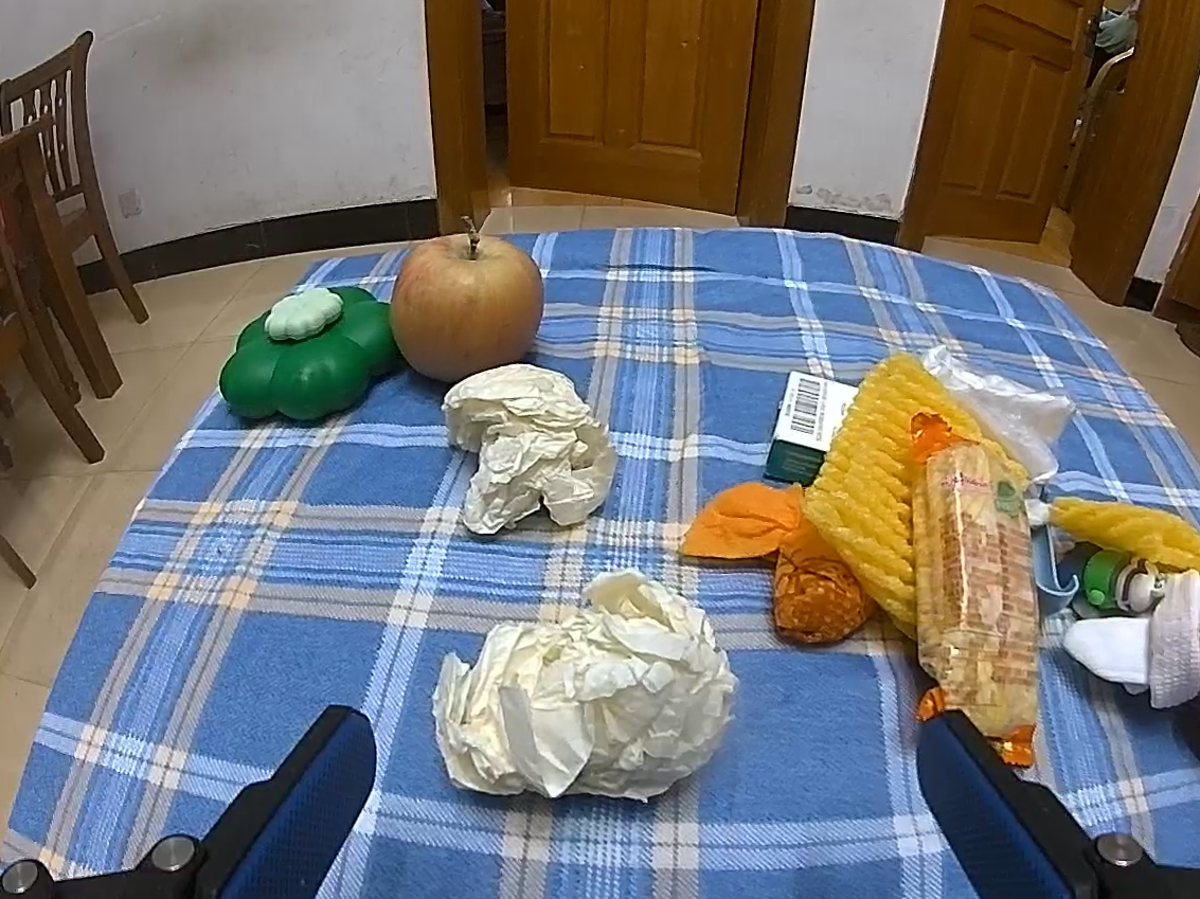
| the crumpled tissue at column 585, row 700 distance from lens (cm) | 13 |
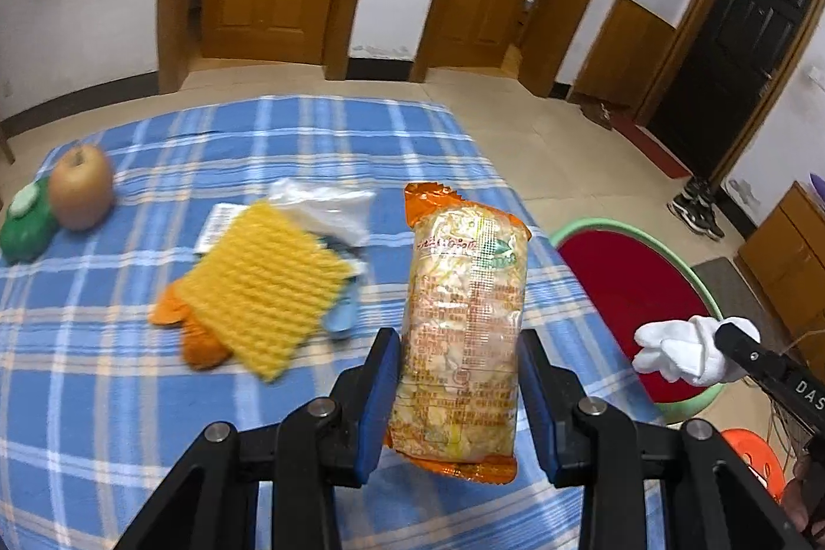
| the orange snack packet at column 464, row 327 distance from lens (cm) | 11 |
